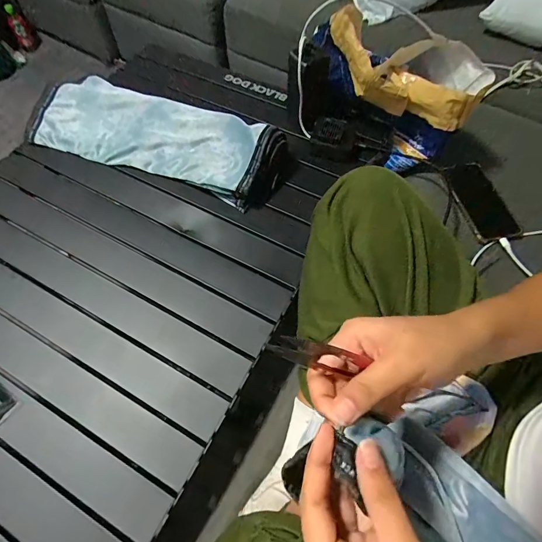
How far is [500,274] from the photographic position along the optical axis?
22.67 inches

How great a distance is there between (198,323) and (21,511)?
10.95 inches

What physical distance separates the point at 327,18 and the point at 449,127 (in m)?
0.287

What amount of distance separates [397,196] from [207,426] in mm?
359

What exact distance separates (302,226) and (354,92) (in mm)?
273

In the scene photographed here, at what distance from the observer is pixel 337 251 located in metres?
0.422

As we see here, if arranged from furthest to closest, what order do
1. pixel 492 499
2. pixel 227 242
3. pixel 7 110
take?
pixel 7 110 → pixel 227 242 → pixel 492 499

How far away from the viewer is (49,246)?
54.9cm

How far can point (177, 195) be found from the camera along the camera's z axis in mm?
595

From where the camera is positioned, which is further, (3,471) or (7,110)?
(7,110)

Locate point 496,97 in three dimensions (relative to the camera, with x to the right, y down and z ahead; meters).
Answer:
(0.510, -0.394, 0.792)

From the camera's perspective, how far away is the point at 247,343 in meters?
0.481

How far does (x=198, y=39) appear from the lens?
1.125 metres

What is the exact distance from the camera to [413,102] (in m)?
0.586

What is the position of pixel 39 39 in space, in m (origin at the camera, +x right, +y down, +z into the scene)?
(-0.959, -0.959, 1.447)

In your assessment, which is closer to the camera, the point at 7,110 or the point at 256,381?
the point at 256,381

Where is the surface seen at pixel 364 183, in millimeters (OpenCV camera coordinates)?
(110, -103, 410)

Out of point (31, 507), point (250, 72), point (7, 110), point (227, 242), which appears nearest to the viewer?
point (31, 507)

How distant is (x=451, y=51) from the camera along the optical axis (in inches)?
21.57

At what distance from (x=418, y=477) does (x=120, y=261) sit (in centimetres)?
47.2

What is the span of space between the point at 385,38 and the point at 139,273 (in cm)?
87.3

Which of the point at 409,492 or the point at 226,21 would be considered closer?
the point at 409,492

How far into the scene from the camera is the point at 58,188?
1.982ft
